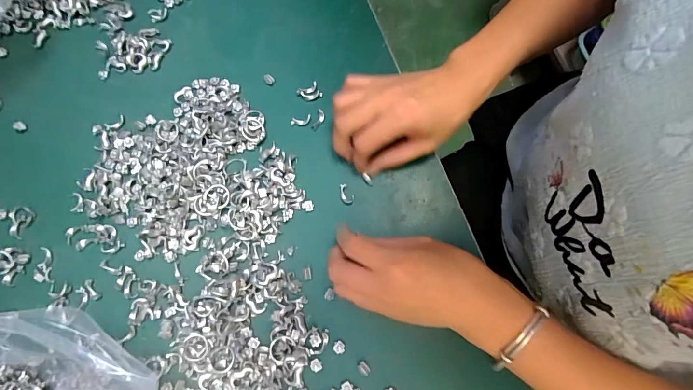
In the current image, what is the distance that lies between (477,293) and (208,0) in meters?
0.385

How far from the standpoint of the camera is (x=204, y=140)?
1.172 ft

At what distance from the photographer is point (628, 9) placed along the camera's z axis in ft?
0.679

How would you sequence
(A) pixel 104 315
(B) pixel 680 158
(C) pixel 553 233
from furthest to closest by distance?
(A) pixel 104 315, (C) pixel 553 233, (B) pixel 680 158

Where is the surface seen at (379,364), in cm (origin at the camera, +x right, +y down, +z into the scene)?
(2.7, 13.8, 31.1)

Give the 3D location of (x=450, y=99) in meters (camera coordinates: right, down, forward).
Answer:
(0.084, -0.078, 0.309)

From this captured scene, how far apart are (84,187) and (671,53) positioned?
1.427 feet

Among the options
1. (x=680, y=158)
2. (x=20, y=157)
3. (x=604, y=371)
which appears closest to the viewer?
(x=680, y=158)

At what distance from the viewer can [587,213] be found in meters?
0.239

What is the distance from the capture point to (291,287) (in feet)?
1.058

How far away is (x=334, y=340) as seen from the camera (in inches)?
12.41

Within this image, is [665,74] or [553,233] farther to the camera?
[553,233]

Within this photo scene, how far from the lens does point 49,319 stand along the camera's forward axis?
0.319m

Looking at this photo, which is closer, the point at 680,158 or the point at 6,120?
the point at 680,158

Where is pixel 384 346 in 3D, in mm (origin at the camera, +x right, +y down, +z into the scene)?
(31, 125, 316)

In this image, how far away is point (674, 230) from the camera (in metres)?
0.182

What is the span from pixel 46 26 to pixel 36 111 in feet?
0.312

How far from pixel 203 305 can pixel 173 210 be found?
0.295 feet

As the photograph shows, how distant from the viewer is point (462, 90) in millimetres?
313

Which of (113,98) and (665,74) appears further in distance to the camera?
(113,98)

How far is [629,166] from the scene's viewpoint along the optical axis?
198mm

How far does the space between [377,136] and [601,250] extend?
0.170m
